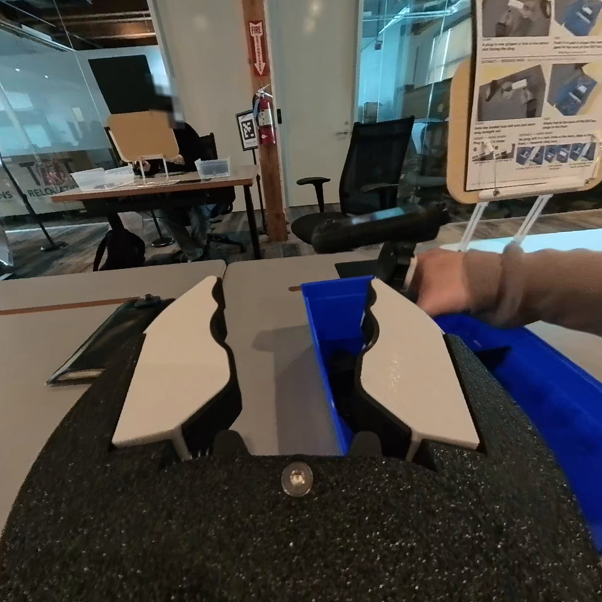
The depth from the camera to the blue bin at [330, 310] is 39.3 centimetres.
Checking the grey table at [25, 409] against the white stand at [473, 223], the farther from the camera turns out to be the white stand.
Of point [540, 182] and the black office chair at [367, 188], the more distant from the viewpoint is the black office chair at [367, 188].
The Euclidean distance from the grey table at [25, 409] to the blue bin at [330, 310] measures 41.9 centimetres.
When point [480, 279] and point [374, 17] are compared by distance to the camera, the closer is point [480, 279].
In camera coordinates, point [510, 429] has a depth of 6.2 centimetres.
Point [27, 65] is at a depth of 286.9 centimetres.
